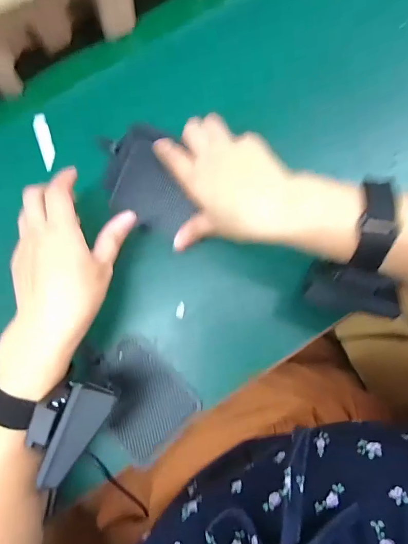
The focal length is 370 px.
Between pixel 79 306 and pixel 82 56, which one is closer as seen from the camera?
pixel 79 306

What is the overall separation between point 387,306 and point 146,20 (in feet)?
1.296

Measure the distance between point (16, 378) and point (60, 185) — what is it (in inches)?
5.69

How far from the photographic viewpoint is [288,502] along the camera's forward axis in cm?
19.4

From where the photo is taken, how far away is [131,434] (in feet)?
1.108

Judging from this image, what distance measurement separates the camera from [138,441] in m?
0.336

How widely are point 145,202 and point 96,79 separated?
166 millimetres

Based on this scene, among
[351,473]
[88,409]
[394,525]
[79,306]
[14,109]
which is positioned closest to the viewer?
[394,525]

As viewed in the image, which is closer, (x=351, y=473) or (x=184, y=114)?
(x=351, y=473)

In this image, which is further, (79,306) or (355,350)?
(355,350)

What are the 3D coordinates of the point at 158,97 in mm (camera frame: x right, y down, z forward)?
(-56, -213, 456)

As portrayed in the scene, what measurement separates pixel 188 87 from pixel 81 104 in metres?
0.132

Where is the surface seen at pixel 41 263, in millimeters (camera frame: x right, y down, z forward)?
(-119, -7, 273)

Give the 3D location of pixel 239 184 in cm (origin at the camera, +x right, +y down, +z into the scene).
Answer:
(2.7, -6.8, 29.2)

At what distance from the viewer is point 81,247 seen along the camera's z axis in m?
0.279

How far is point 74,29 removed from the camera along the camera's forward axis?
406 millimetres

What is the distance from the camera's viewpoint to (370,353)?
427mm

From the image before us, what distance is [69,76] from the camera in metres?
0.415

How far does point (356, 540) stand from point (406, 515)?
0.092ft

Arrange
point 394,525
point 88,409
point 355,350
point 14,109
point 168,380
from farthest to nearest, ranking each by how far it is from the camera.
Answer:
1. point 355,350
2. point 14,109
3. point 168,380
4. point 88,409
5. point 394,525

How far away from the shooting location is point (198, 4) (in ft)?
1.388

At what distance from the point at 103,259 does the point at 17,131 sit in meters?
0.205

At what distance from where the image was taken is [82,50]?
416 millimetres
